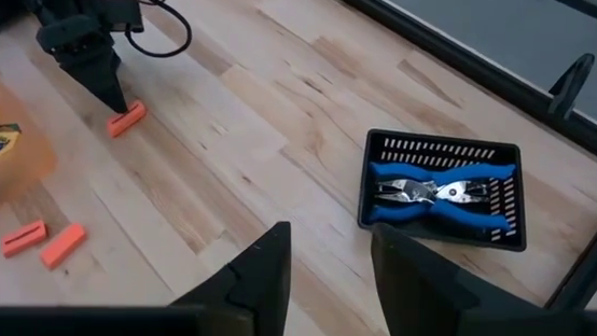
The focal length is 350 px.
<question>Distance from camera to the spot at x=364, y=319: does it exceed 20 centimeters? Yes or no?</question>
<answer>Yes.</answer>
<question>What is the depth value of the spot at x=427, y=125? In centimetres, please. Digits only.</question>
<answer>44.0</answer>
<question>Order the spot at x=542, y=79 and the spot at x=386, y=28 by distance to the camera: which is closest?</question>
<answer>spot at x=386, y=28</answer>
<question>For my depth test, please say which of the spot at x=369, y=127 and the spot at x=305, y=22 is the farther object.</question>
<answer>spot at x=305, y=22</answer>
<question>is the camera less than 20 centimeters away from the spot at x=483, y=253
Yes or no?</question>
<answer>No.</answer>
